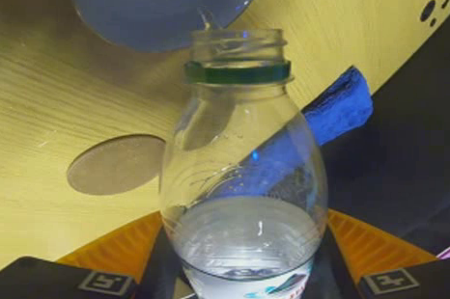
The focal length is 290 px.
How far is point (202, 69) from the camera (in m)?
0.093
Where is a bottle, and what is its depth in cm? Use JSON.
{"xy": [245, 196], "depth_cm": 9.4}
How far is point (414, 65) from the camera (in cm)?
49.7
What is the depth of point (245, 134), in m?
0.094
